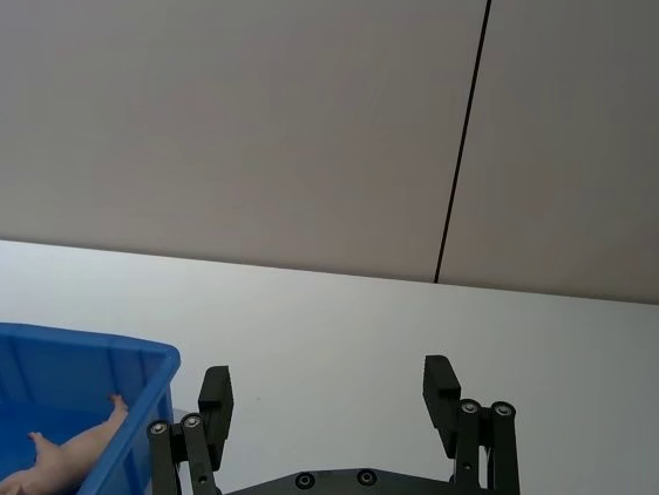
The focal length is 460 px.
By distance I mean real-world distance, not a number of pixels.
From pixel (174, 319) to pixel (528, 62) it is 43 cm.
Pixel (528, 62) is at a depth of 45 cm.
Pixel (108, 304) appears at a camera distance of 48 cm.
